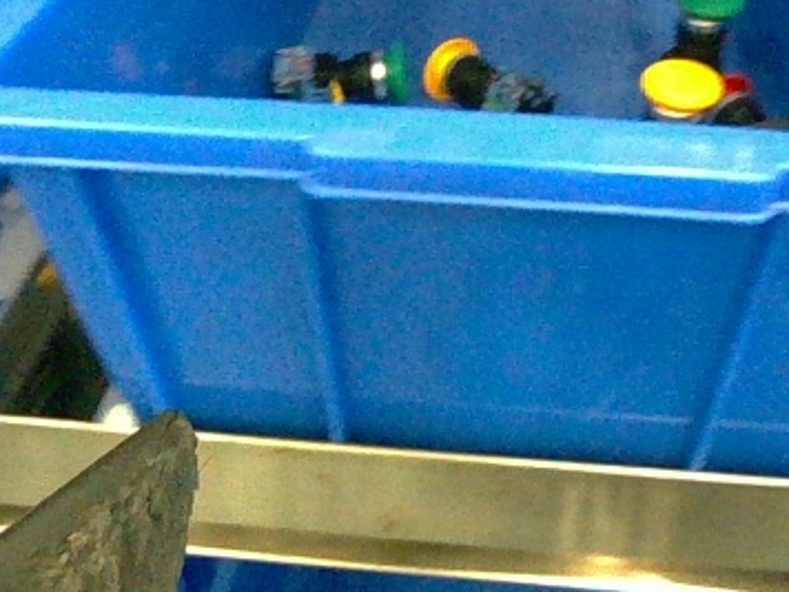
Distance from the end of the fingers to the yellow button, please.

around 418 mm

